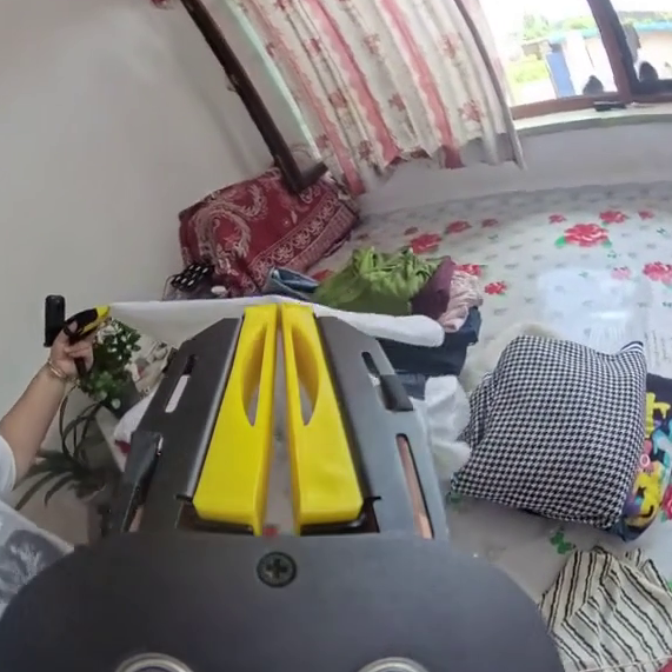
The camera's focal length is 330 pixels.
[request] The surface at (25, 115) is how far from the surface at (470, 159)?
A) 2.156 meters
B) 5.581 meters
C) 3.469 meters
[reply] A
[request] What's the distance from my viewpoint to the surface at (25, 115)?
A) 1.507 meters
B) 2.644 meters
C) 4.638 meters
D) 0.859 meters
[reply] D
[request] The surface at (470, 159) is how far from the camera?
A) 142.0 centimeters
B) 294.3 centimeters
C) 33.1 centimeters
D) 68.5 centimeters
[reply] A
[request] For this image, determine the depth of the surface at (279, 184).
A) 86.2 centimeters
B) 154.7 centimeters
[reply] B
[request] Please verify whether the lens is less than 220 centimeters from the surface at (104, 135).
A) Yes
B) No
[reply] A
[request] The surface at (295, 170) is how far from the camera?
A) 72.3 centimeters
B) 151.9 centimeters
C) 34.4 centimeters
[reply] B
